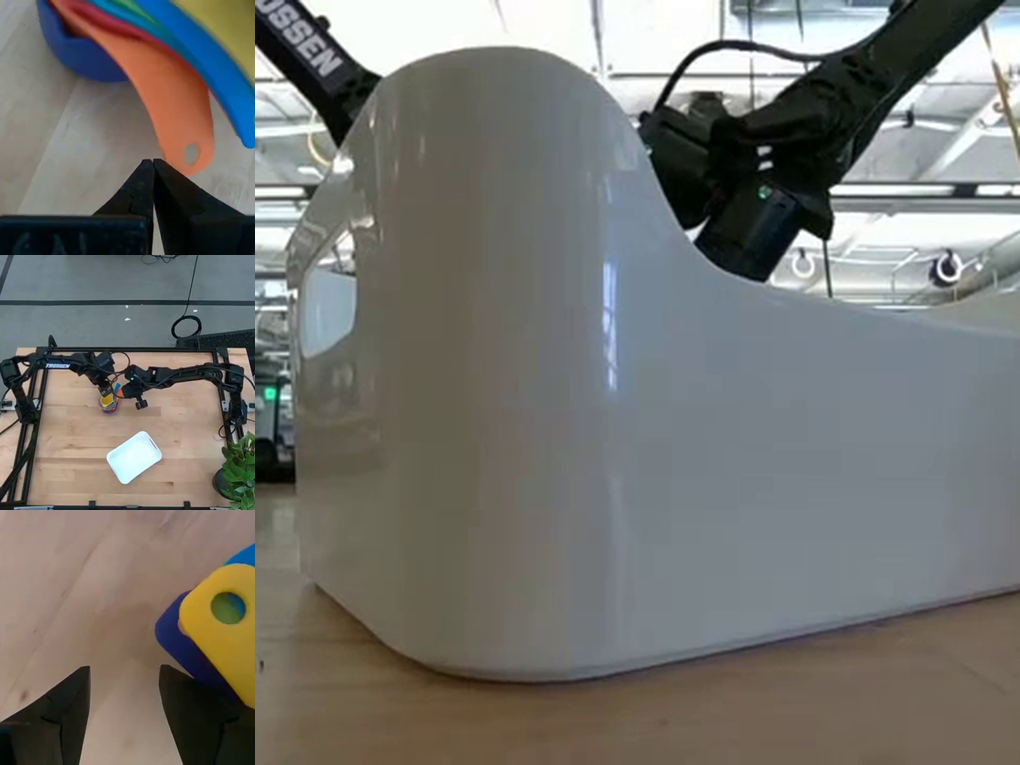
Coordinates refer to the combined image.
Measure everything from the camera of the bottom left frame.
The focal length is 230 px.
Q: Where is the yellow handle near column 253, row 652 vertically relative to where my hand is pointing, in the wrist camera image? Reply in plain English.
A: To line the gripper up with the yellow handle near column 253, row 652 in its own frame, it must move 1.2in up.
Q: Say whether the arm needs to shift left or right to align with the yellow handle near column 253, row 652. Reply in plain English.
A: Aligning the TCP with the yellow handle near column 253, row 652 requires a shift to the right.
